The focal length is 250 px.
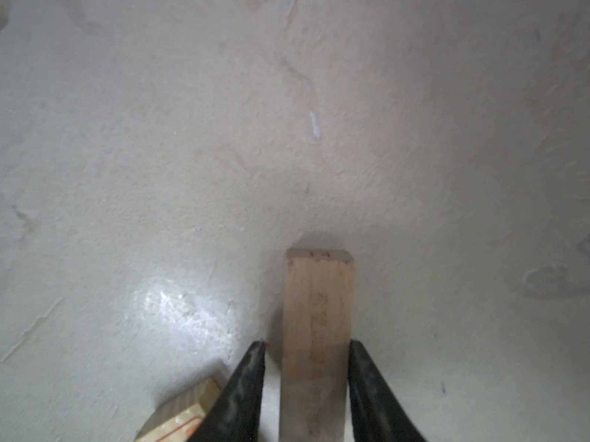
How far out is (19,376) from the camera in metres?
0.109

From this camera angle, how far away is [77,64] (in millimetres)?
96

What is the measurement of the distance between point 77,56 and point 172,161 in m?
0.049

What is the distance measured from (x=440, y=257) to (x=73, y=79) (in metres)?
0.157

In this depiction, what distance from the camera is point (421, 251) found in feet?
0.329

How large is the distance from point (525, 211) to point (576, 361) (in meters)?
0.067

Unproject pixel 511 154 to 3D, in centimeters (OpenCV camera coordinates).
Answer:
(8.7, -2.5, 9.6)

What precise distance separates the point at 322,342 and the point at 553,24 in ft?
0.471

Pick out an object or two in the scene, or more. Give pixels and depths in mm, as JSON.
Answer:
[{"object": "plain plank", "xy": [316, 306], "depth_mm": 86}]

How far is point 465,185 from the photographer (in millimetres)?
97

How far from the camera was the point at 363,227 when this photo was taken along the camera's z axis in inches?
3.93

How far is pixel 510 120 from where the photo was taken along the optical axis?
95 mm

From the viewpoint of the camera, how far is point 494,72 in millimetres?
93

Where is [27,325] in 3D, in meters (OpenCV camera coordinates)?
(-0.108, 0.039, 0.107)

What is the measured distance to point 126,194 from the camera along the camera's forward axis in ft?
0.330
